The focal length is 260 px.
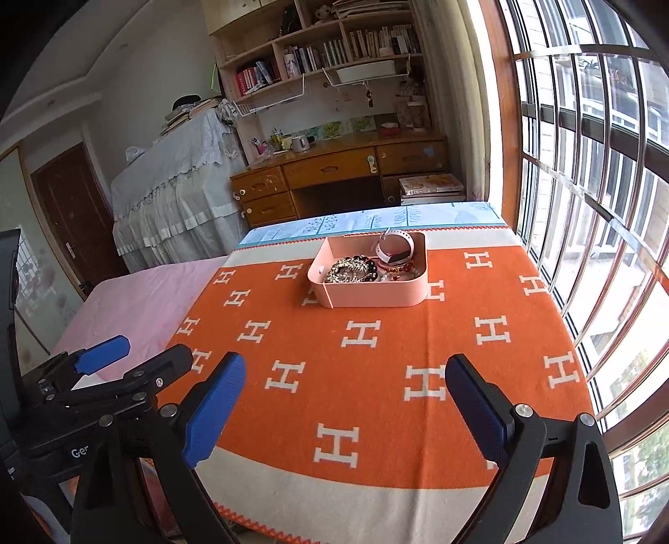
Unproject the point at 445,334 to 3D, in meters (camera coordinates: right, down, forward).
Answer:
(0.127, 0.061, 0.302)

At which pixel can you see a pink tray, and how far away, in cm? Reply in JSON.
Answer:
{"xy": [374, 295], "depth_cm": 36.2}

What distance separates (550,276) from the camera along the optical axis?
0.694 metres

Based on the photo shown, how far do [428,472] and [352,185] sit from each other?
149.3 centimetres

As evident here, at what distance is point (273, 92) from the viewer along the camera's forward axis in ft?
4.252

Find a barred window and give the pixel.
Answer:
[606,209]

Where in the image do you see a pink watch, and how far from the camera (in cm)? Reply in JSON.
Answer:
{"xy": [395, 247], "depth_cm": 44.0}

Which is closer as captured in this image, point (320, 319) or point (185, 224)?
point (320, 319)

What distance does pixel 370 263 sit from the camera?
42.9 cm

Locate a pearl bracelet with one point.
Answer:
[349, 268]

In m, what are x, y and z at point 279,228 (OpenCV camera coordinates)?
(-0.179, -0.159, 0.677)

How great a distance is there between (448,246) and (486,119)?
1.705 feet

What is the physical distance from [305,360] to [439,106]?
136.4cm

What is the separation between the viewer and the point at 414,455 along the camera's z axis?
202 millimetres

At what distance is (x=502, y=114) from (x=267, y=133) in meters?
1.578

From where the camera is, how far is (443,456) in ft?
0.633

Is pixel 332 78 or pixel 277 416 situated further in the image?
pixel 332 78

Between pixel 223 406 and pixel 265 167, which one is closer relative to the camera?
pixel 223 406

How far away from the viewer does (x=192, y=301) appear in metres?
0.738

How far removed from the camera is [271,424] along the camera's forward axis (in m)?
0.260

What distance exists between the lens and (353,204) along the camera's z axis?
157.3cm
